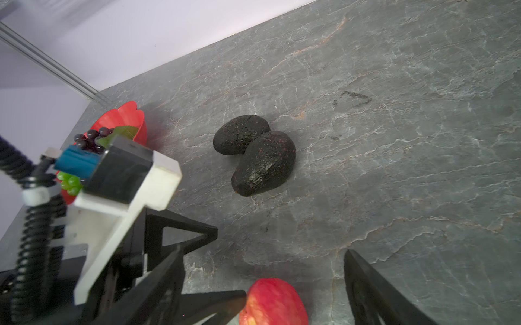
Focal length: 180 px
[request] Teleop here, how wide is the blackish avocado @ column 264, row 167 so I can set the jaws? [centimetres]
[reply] Approximately 5.8cm
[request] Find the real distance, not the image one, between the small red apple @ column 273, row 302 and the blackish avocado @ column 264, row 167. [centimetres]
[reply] Approximately 11.4cm
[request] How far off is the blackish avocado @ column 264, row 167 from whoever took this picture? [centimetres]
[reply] Approximately 20.4cm
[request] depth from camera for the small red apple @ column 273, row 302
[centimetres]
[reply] Approximately 14.7cm
